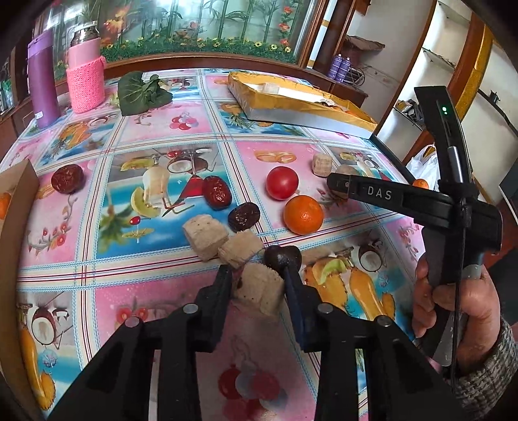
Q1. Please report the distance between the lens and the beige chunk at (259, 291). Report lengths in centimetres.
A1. 10.4 cm

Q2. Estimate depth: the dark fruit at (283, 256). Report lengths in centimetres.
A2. 12.8 cm

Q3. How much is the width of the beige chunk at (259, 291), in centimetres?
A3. 2.6 cm

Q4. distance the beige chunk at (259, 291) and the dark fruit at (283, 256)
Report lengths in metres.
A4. 0.033 m

